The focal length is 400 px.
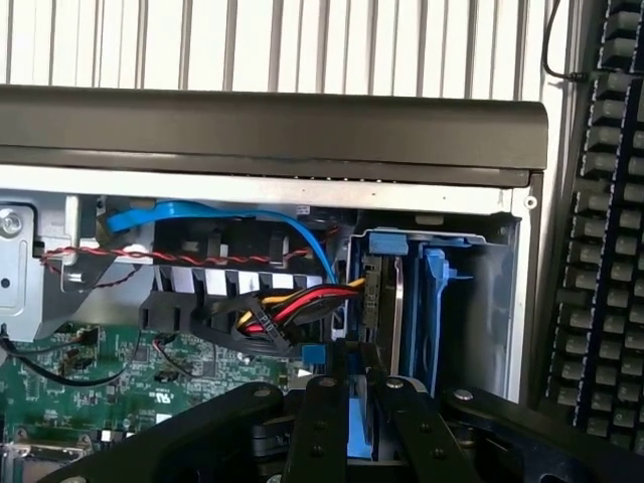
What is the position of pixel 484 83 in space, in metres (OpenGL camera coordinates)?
(0.136, 0.136, -0.328)

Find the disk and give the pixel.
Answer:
[359, 427]

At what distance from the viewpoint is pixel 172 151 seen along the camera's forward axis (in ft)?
0.539

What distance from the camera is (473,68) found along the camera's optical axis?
32.8 centimetres

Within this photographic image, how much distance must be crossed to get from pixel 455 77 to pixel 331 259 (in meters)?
0.210

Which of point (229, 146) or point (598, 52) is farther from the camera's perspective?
point (598, 52)

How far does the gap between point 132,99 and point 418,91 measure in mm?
240

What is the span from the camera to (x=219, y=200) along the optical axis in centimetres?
16.6

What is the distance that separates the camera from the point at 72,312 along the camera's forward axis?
27.3 centimetres

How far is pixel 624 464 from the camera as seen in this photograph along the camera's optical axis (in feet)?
0.235

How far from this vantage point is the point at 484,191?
157 mm

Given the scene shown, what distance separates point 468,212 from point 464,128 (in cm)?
3.4

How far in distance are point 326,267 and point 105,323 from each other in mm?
228

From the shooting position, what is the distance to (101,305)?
33.9 cm

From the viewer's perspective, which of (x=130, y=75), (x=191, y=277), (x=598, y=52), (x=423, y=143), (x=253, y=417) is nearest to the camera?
(x=253, y=417)

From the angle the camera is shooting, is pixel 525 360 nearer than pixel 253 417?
No

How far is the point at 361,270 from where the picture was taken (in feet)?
0.598

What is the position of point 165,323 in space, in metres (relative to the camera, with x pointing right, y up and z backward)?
(-0.098, -0.049, -0.246)
